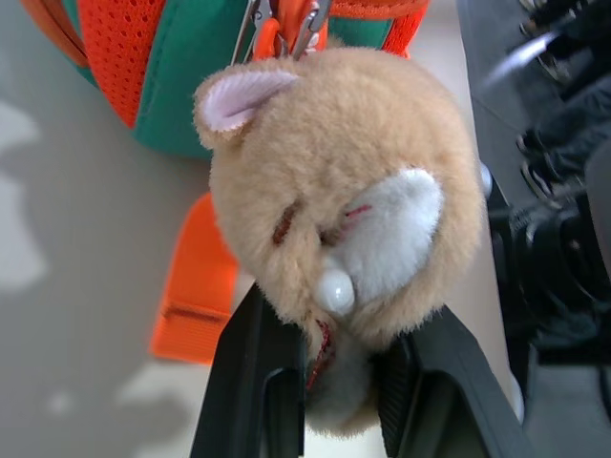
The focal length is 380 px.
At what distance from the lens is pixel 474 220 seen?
0.062 meters

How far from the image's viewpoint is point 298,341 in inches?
2.47

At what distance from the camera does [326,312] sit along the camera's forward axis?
6.4cm

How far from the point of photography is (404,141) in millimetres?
61

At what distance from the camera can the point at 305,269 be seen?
0.063m

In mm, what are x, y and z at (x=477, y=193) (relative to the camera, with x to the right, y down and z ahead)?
(29, -6, 63)

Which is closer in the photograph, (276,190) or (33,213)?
(276,190)

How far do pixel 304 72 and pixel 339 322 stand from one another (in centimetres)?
4.5

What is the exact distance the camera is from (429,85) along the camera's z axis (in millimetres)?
68

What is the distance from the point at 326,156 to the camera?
0.063m

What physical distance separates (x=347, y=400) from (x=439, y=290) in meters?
0.027

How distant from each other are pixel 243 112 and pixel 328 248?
2.9 cm

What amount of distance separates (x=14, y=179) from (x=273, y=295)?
0.150 metres

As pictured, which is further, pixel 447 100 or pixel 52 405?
pixel 52 405

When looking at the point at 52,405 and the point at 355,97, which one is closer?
the point at 355,97

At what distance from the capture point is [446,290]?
0.065 meters

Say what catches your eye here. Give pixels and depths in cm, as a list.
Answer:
- beige plush charm (347, 191): 6.3 cm

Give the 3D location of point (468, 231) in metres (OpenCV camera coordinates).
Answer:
(0.027, 0.000, 0.061)
